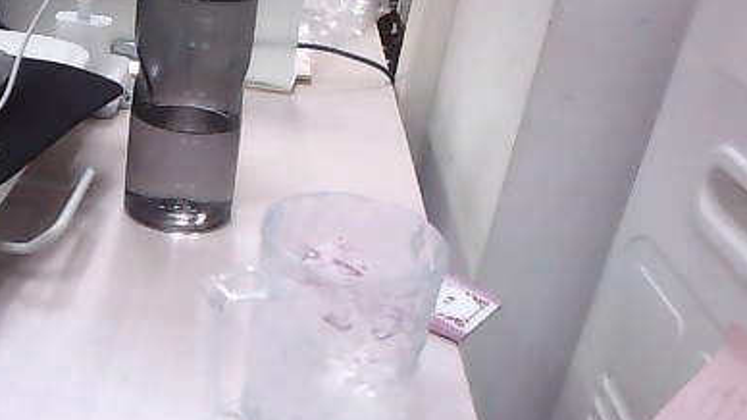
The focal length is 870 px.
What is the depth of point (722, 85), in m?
0.423
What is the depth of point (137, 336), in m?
0.445
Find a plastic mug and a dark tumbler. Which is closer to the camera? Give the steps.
Plastic mug: at (337, 330), depth ≈ 34.5 cm
Dark tumbler: at (189, 74), depth ≈ 51.1 cm
Compare the depths: 34.5 < 51.1
Answer: plastic mug
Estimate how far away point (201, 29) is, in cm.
49.9
